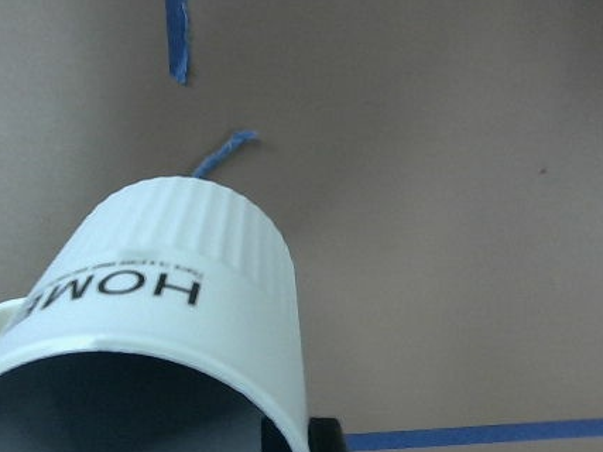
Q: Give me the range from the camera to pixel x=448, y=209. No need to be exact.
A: 29cm.
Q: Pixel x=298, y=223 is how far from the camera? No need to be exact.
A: 28cm.
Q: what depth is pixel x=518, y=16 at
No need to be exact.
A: 27cm.
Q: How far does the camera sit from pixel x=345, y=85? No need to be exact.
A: 27cm.
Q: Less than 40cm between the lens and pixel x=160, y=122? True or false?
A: True.
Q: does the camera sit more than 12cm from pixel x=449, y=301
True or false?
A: True.
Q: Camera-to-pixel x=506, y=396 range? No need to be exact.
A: 32cm.
